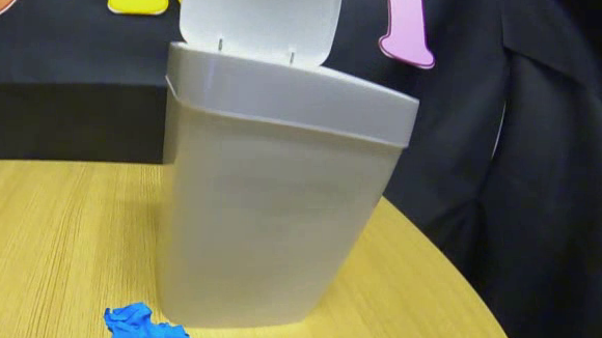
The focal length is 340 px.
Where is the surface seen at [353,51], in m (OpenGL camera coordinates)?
(0.140, 0.289, -0.690)

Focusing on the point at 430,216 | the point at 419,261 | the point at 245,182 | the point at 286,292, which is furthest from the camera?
the point at 430,216

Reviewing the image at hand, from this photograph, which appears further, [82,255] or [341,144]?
[82,255]

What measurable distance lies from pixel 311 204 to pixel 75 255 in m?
0.29

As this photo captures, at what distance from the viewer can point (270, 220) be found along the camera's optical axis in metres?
0.24

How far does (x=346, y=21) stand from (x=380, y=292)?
591 mm

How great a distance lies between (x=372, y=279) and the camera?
1.550 feet

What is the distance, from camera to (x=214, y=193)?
0.21 meters

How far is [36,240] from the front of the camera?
29.7 cm

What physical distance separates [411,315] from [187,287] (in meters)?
0.34

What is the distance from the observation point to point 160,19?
514 mm

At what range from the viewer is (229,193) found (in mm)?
214

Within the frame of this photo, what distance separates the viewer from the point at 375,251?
1.833 ft

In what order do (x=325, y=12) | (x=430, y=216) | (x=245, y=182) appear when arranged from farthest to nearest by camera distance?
(x=430, y=216), (x=325, y=12), (x=245, y=182)

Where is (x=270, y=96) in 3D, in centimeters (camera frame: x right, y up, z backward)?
(-1.5, 4.8, -19.1)

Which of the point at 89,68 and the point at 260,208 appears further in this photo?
the point at 89,68

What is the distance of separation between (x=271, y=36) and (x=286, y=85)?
0.22 metres

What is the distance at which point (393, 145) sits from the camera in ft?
0.81

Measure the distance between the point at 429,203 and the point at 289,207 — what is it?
2.732 ft

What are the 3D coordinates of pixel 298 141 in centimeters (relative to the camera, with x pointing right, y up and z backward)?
(-0.1, 2.0, -21.2)

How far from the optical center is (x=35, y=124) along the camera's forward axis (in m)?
0.46

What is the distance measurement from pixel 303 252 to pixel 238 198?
3.37 inches

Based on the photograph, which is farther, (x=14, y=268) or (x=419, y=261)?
(x=419, y=261)
